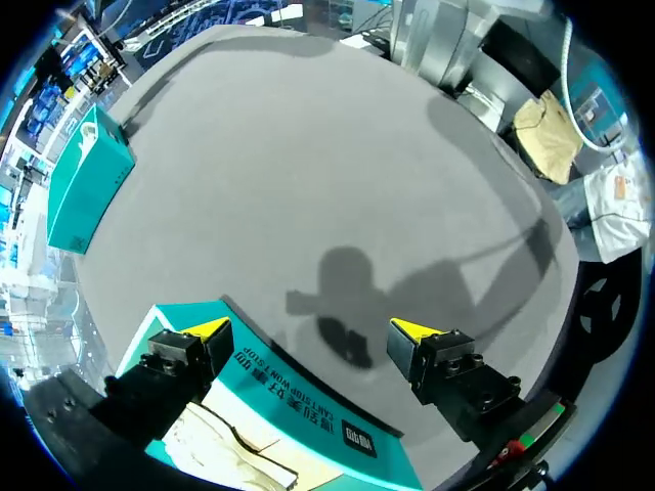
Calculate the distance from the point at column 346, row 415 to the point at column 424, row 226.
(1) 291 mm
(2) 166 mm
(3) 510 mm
1
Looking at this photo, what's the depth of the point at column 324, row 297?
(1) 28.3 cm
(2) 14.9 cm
1
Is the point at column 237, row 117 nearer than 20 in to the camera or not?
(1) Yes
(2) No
1
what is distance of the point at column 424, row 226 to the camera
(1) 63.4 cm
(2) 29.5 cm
2
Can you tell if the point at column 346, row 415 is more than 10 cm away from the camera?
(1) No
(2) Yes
2
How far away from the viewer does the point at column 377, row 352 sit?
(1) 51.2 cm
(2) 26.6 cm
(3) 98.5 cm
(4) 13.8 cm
2
